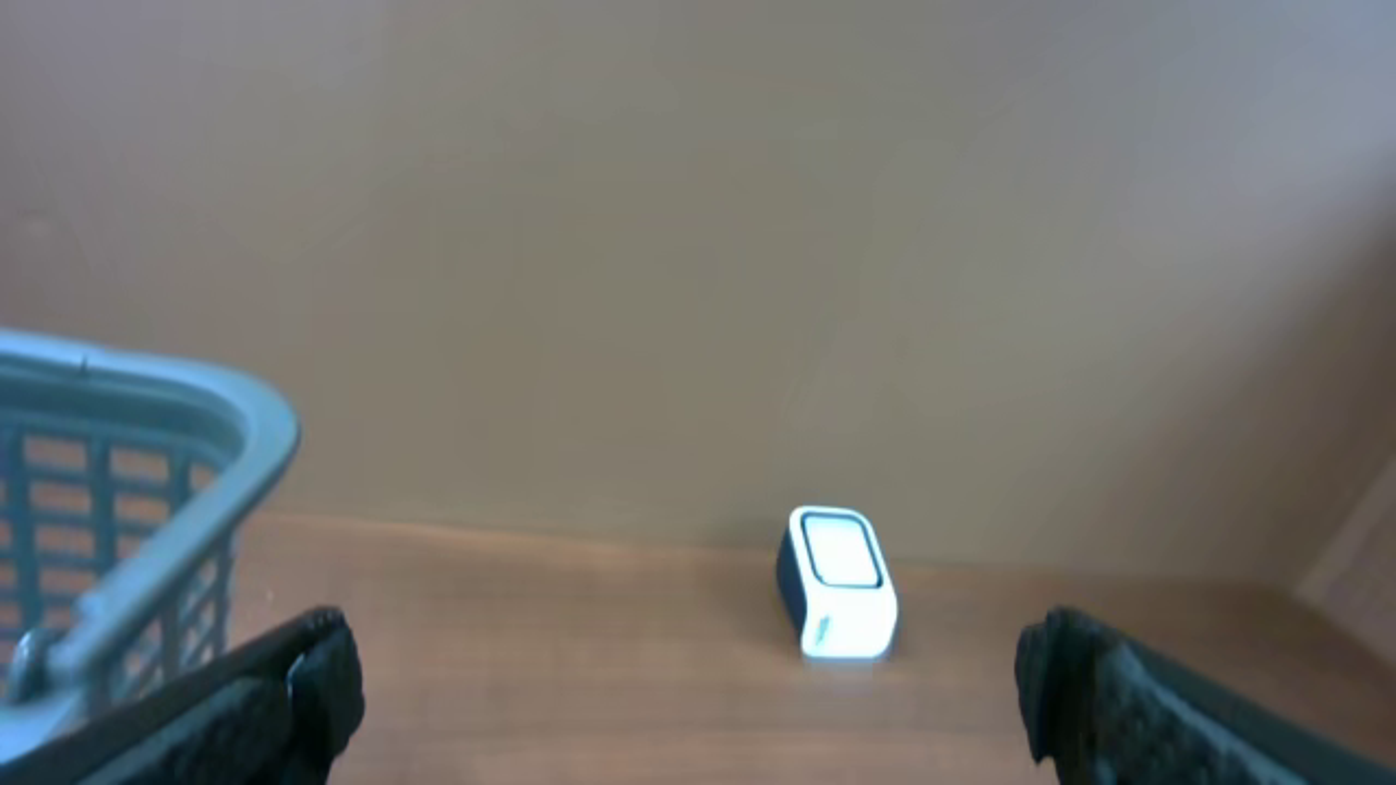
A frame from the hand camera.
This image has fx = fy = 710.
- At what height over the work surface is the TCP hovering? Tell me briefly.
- I'd estimate 0.375 meters.
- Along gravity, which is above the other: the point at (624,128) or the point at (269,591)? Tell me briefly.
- It's the point at (624,128).
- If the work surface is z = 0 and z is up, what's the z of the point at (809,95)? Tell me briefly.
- It's 0.450 meters up.
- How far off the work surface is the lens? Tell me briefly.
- It's 0.443 meters up.
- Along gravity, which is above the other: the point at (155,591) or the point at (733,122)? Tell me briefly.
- It's the point at (733,122).
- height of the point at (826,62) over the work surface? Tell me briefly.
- Its height is 0.476 meters.
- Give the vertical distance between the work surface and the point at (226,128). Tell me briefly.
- It's 0.342 meters up.
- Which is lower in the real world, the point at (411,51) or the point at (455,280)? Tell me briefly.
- It's the point at (455,280).
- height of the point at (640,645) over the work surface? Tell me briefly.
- Its height is 0.000 meters.
